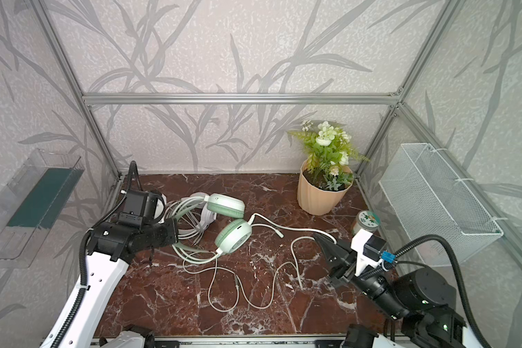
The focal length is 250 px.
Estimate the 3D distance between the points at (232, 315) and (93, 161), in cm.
83.5
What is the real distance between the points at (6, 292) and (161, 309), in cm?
41.5
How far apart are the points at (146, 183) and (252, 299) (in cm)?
70.5
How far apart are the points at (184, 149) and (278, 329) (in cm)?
82.1
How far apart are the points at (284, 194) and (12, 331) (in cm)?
102.7
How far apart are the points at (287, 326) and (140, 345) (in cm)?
44.5
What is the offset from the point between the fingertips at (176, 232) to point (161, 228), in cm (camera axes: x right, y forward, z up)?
-1.4, -11.3, 2.6
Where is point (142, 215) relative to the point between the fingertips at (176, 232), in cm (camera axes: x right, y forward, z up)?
-3.2, -19.6, 6.4
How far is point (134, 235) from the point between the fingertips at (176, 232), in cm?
25.5
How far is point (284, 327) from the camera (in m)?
0.803
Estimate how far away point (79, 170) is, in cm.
77.6
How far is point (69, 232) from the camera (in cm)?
92.4
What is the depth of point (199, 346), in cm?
77.4
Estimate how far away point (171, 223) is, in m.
0.630
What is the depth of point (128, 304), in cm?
85.1
